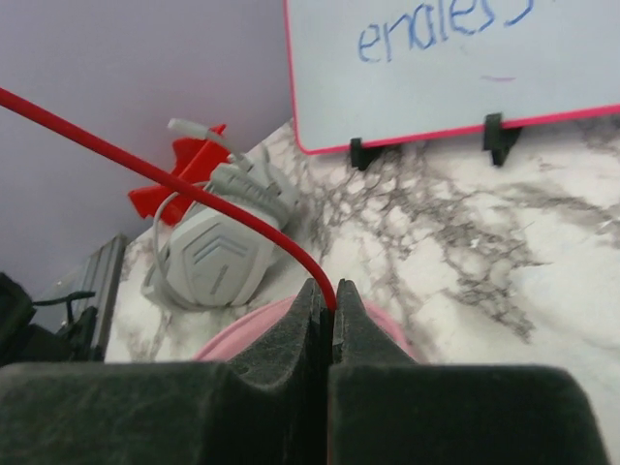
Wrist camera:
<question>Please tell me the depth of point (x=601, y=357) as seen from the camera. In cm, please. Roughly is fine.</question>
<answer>21</answer>
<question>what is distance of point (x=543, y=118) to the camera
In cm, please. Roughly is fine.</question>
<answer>31</answer>
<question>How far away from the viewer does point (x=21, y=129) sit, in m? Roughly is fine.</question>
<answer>0.67</answer>
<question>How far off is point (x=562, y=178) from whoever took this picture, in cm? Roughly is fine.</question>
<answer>30</answer>
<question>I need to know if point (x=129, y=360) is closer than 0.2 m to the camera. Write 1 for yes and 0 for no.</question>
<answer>0</answer>
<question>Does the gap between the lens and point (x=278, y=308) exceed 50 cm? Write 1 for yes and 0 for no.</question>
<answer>0</answer>
